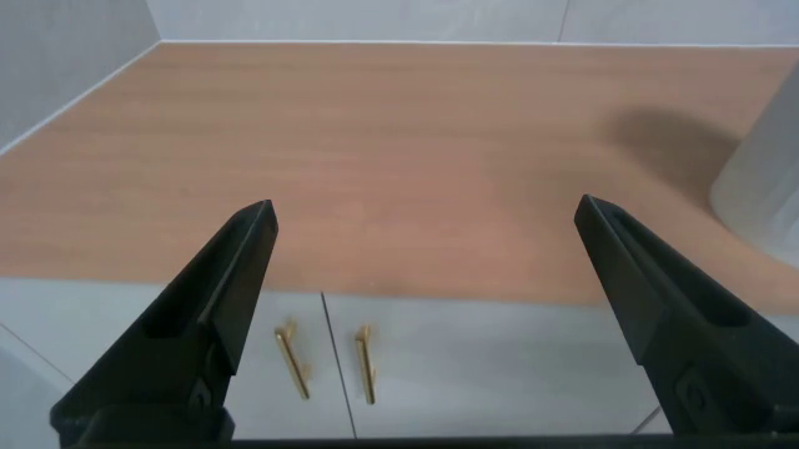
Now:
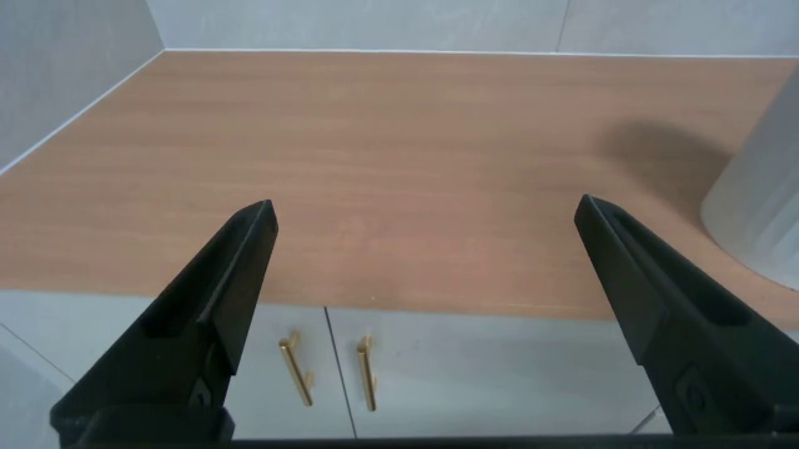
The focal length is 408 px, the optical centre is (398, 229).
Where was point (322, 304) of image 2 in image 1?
[319, 290]
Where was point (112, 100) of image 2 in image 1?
[107, 90]
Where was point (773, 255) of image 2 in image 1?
[786, 240]
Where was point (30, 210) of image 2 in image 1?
[20, 198]
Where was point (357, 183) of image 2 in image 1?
[356, 171]
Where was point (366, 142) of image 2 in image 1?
[365, 131]
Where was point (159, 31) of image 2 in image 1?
[155, 23]
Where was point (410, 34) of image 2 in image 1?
[410, 24]
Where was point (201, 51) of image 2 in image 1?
[198, 43]
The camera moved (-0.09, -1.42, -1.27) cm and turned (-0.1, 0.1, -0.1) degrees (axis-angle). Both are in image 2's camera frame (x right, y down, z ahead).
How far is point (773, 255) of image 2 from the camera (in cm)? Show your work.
In image 1: (786, 240)
Lens distortion: too large to triangulate
Estimated depth ≈ 37.4 cm
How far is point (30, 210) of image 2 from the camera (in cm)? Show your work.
In image 1: (20, 198)
Lens distortion: small
Without the rotation = (20, 198) rotated by (0.1, -0.1, 0.1) degrees = (19, 197)
Shift in y = 197 - 210 = -13 px
Pixels from centre = 197 - 229 = -32 px
Depth = (focal length × move down - pixels from centre × move ahead) / shift = (408 × (-1.42) - (-32) × (-1.27)) / (-13) = (-579.36 - 40.64) / (-13) = -620 / (-13) = 47.7 cm
